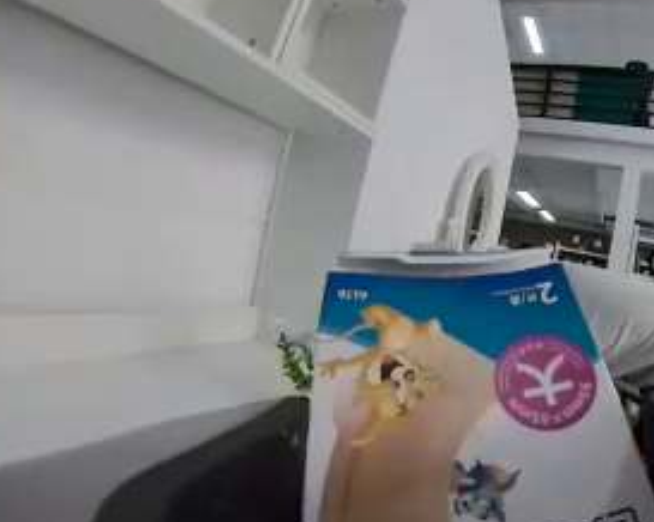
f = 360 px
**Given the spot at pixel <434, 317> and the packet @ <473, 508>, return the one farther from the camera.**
the spot at pixel <434, 317>

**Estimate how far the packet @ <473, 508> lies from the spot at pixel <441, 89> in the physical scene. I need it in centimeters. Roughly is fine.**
154 centimeters

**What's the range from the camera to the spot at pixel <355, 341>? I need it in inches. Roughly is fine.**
4 inches

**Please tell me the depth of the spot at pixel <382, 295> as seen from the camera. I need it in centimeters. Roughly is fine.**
11 centimeters

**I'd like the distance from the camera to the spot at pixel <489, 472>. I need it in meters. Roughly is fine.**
0.08 meters

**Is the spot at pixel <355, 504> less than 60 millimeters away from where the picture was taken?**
no

